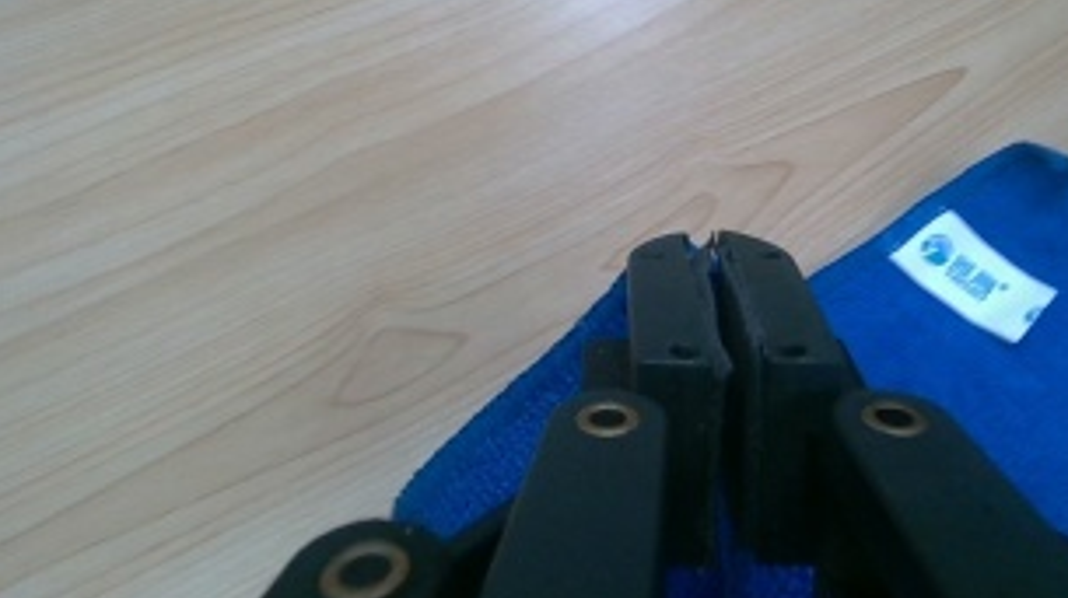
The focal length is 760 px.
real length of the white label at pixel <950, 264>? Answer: 35 mm
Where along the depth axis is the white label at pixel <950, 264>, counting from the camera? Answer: 189 mm
